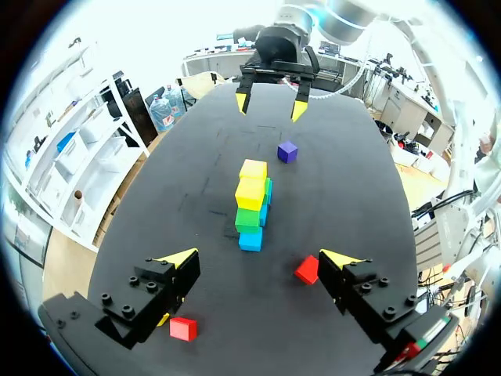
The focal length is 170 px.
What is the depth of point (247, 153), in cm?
36.2
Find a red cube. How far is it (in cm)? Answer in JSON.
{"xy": [307, 270], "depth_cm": 19.6}
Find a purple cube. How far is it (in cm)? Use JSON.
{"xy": [287, 150], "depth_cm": 32.3}
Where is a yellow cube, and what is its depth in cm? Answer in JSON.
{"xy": [249, 195], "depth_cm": 19.6}
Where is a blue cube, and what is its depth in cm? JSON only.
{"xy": [249, 242], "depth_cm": 22.1}
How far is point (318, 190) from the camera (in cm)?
30.2
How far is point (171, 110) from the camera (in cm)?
170.9
